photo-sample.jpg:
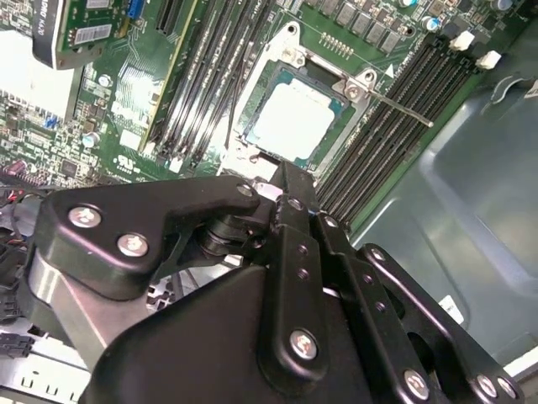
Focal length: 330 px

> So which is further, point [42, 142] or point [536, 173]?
point [42, 142]
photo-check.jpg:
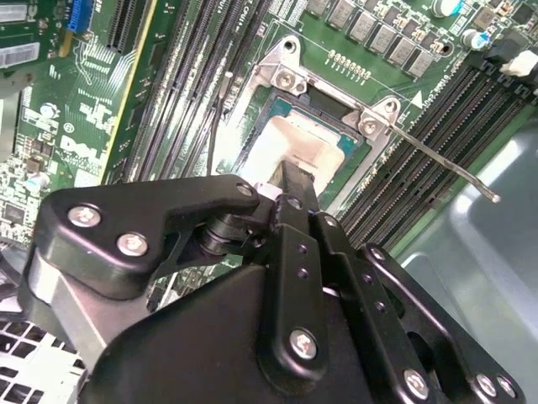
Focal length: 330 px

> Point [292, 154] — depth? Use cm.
around 16.8cm
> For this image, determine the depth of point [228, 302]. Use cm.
around 7.2cm
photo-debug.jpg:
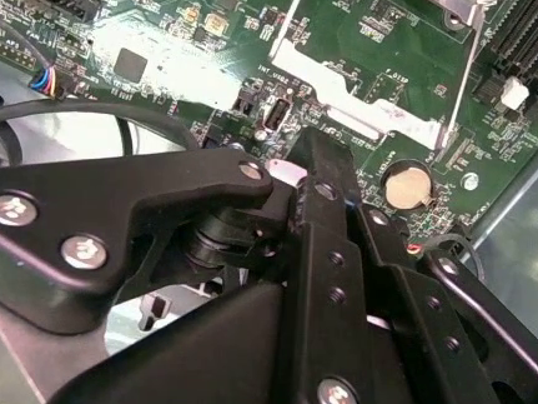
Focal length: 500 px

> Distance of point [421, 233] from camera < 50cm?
yep
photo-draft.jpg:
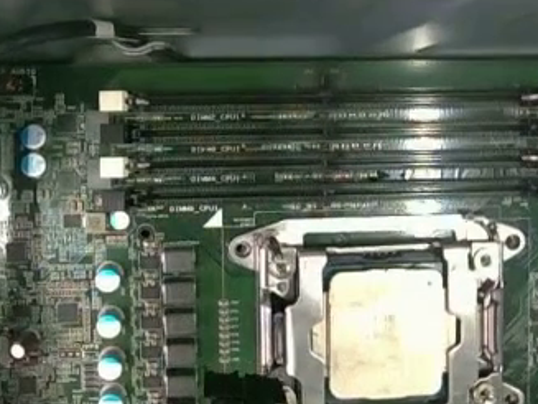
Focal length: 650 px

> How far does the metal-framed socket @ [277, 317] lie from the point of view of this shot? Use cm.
around 22.6cm
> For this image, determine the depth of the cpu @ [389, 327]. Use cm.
around 22.8cm
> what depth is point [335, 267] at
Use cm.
around 22.5cm
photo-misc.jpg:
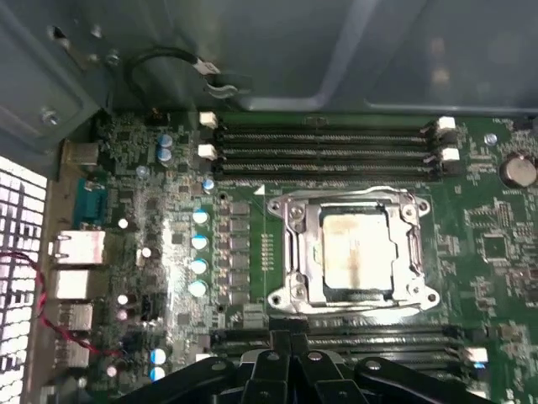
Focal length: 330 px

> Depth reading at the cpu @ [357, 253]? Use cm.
around 19.8cm
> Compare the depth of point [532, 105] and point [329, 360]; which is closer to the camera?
point [329, 360]
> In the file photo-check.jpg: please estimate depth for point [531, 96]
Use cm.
around 15.0cm
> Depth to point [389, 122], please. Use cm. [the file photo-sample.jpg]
around 22.2cm
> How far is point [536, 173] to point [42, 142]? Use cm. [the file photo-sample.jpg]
around 30.7cm
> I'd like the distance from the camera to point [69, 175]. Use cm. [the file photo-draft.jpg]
around 21.4cm
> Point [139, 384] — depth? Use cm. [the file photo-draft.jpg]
around 22.6cm
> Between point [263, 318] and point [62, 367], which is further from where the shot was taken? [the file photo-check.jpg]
point [62, 367]
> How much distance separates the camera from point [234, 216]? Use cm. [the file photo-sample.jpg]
around 10.9cm
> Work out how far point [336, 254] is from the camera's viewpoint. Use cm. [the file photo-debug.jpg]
around 9.7cm
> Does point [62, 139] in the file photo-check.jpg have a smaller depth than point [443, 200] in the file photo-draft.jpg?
yep
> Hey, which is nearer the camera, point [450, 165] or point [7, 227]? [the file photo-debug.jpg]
point [7, 227]
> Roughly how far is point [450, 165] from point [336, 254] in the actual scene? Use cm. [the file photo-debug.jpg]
around 13.2cm
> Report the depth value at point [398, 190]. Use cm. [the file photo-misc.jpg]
around 21.3cm
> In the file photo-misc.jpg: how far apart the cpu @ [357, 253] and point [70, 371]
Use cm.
around 16.9cm
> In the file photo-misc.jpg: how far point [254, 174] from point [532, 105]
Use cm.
around 18.9cm
